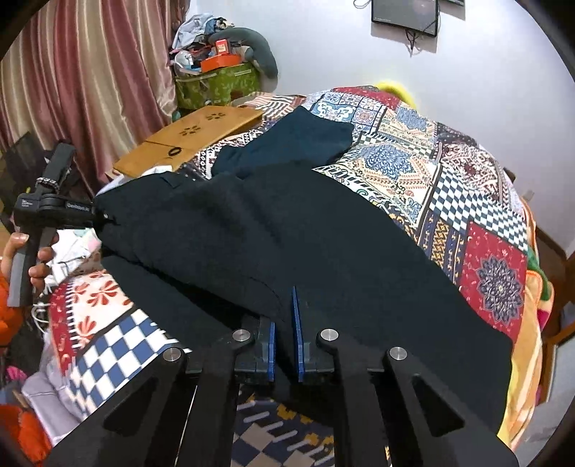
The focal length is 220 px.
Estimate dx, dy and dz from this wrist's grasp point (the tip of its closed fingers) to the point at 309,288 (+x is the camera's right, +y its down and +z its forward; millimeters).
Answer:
(18, -1, 29)

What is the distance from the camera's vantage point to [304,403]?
96 millimetres

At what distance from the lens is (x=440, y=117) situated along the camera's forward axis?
98.7 cm

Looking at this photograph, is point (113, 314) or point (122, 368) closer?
point (122, 368)

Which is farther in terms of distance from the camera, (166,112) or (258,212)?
(166,112)

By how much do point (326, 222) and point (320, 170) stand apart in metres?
0.13

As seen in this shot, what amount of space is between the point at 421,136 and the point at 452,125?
95.0cm

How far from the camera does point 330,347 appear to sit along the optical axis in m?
0.07

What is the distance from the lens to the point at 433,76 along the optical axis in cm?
81.7

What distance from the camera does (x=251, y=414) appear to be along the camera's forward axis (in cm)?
9.5

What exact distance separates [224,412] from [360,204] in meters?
0.22

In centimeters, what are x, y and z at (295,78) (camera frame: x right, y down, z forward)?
(9.7, -117.4, 132.1)

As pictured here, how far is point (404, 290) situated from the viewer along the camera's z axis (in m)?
0.17

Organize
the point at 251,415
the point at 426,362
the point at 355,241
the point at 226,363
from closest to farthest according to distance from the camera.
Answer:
1. the point at 226,363
2. the point at 251,415
3. the point at 426,362
4. the point at 355,241

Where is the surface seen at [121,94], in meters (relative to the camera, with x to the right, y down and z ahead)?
(-1.097, -0.986, 0.968)

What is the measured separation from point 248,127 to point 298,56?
103.2 centimetres

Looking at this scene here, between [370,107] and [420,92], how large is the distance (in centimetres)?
87.2

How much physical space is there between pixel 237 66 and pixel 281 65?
13.32 inches

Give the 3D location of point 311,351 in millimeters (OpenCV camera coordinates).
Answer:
(11, 40, 73)

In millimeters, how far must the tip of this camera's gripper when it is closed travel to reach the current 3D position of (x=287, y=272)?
37

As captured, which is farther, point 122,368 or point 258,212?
point 258,212

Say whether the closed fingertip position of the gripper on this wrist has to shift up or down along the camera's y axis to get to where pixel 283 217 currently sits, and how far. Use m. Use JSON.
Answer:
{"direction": "up", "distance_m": 0.057}

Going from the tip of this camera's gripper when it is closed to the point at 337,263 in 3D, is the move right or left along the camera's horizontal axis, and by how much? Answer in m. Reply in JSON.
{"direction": "right", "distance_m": 0.044}

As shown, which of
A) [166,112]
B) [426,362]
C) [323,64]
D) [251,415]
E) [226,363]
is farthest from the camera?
[166,112]

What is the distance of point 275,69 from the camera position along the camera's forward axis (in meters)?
1.29

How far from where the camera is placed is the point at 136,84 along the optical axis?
1021 millimetres

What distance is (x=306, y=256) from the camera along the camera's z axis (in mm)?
179
